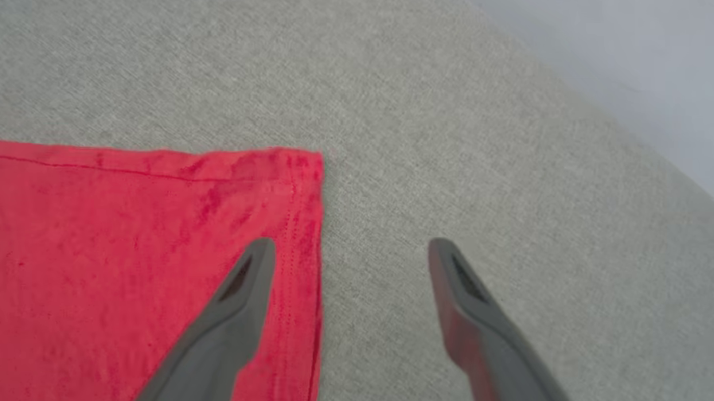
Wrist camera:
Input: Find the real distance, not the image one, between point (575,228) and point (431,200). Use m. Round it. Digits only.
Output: 0.10
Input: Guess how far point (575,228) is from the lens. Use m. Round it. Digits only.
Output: 0.24
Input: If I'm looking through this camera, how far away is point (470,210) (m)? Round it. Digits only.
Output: 0.23
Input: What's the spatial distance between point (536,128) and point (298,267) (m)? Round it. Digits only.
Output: 0.18
